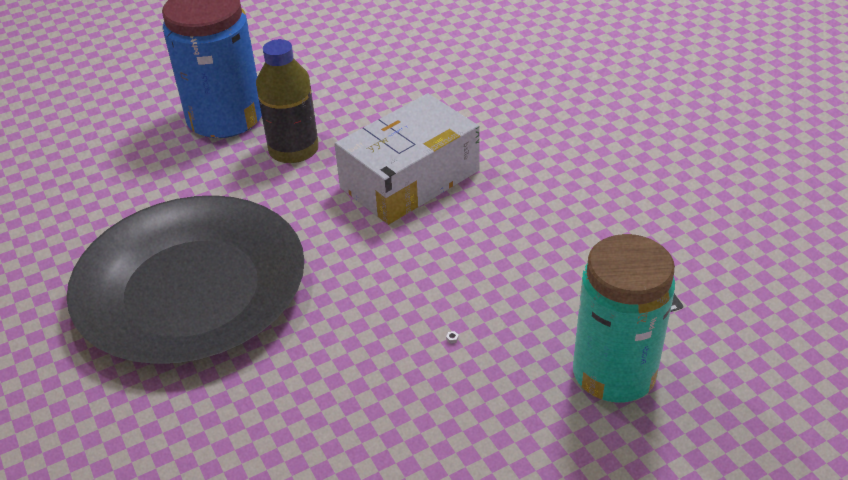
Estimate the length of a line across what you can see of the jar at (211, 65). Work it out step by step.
Physical span ~ 8.5 cm
Endpoints: (174, 73), (253, 58)
Span in pixels = sqrt((253 - 174)**2 + (73 - 58)**2) = 80 px
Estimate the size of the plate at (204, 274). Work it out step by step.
Physical span ~ 21.7 cm
Endpoints: (68, 308), (302, 250)
Span in pixels = sqrt((302 - 68)**2 + (308 - 250)**2) = 241 px
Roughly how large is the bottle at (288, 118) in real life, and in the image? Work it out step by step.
Physical span ~ 13.4 cm
Endpoints: (276, 39), (295, 162)
Span in pixels = sqrt((295 - 276)**2 + (162 - 39)**2) = 124 px
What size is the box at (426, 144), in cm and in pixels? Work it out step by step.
Physical span ~ 14.7 cm
Endpoints: (347, 192), (469, 119)
Span in pixels = sqrt((469 - 347)**2 + (192 - 119)**2) = 142 px
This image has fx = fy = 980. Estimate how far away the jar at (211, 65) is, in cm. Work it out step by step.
Distance from the camera = focal length * physical span / span in pixels = 980 * 8.5 / 80 = 104.1 cm
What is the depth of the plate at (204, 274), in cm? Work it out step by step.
Distance from the camera = focal length * physical span / span in pixels = 980 * 21.7 / 241 = 88.2 cm
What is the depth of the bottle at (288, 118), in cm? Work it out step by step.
Distance from the camera = focal length * physical span / span in pixels = 980 * 13.4 / 124 = 105.9 cm
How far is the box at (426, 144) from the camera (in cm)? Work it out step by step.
Distance from the camera = focal length * physical span / span in pixels = 980 * 14.7 / 142 = 101.5 cm
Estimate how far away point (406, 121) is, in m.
1.01
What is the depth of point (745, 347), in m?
0.85
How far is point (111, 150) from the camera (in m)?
1.09
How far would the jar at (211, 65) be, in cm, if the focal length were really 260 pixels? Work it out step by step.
Distance from the camera = focal length * physical span / span in pixels = 260 * 8.5 / 80 = 27.6 cm
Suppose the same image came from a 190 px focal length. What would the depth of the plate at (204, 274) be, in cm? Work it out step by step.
Distance from the camera = focal length * physical span / span in pixels = 190 * 21.7 / 241 = 17.1 cm
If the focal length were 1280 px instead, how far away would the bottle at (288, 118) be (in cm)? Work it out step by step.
Distance from the camera = focal length * physical span / span in pixels = 1280 * 13.4 / 124 = 138.3 cm
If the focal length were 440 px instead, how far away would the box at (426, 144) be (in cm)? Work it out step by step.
Distance from the camera = focal length * physical span / span in pixels = 440 * 14.7 / 142 = 45.5 cm
